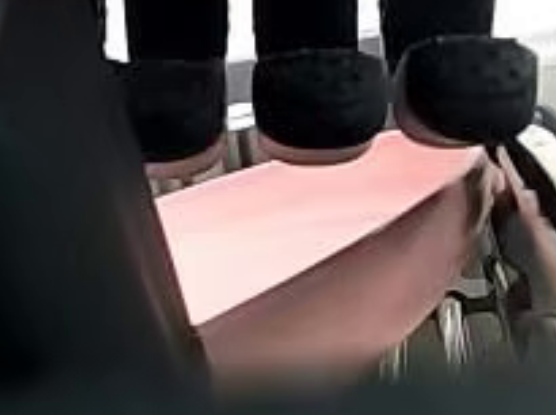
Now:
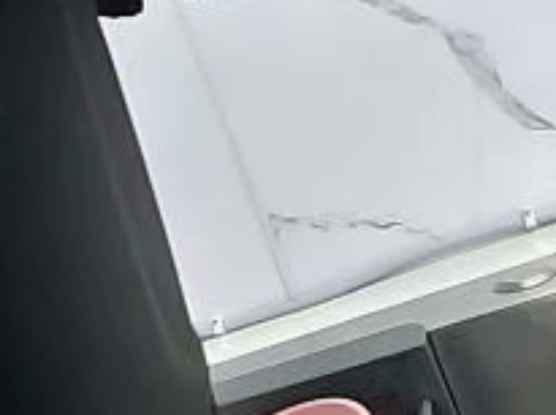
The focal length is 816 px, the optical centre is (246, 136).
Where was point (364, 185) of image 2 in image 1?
out of view
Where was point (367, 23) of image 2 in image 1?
out of view
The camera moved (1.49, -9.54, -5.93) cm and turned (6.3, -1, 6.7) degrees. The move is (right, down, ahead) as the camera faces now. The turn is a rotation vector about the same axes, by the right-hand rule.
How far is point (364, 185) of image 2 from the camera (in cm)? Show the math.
Same point in image 1: out of view, so can't triangulate
Depth ≈ 51.4 cm
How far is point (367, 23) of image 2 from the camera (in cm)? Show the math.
Same point in image 1: out of view, so can't triangulate
Depth ≈ 51.1 cm
